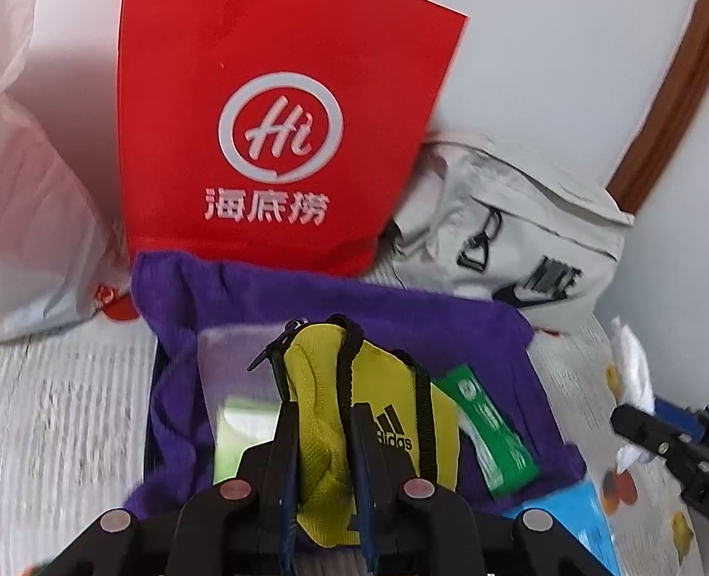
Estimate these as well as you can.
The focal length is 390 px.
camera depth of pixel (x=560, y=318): 44 centimeters
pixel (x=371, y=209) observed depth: 33 centimeters
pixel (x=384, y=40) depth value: 22 centimeters
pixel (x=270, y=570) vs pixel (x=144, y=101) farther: Pixel (x=144, y=101)
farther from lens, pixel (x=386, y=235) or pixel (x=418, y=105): Pixel (x=386, y=235)
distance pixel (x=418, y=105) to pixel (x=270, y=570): 29 centimeters
